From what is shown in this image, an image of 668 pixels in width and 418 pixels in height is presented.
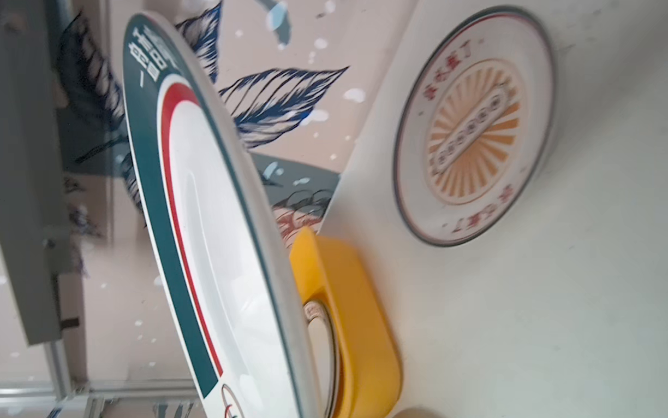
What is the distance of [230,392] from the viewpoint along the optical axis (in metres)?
0.180

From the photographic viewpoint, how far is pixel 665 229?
0.627ft

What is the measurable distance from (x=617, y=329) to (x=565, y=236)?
58 mm

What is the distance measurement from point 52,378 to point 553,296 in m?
0.875

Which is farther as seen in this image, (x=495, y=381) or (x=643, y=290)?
(x=495, y=381)

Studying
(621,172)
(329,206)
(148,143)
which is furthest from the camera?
(329,206)

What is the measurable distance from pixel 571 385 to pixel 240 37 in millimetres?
445

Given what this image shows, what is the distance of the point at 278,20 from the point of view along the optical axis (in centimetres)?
44.5

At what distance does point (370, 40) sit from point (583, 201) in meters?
0.327

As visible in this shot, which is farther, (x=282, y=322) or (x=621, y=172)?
(x=621, y=172)

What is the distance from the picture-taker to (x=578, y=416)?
0.682 ft

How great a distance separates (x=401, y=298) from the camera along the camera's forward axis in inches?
15.00

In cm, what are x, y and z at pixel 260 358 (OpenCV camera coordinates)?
(-3.3, 6.2, 15.6)

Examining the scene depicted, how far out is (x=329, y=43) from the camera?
0.471m

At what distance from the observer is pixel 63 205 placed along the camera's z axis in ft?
1.166

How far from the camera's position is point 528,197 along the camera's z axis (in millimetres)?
267

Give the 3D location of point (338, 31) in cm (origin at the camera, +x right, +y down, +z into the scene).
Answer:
(0.4, -19.6, 46.5)

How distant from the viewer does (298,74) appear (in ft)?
1.597

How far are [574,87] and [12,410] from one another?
1.059 meters

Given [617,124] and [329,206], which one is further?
[329,206]

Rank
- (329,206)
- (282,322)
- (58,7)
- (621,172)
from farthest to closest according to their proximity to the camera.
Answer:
1. (329,206)
2. (58,7)
3. (621,172)
4. (282,322)

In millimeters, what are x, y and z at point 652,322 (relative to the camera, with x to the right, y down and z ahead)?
(161, 54, 187)

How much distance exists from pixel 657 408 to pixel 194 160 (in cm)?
24.4
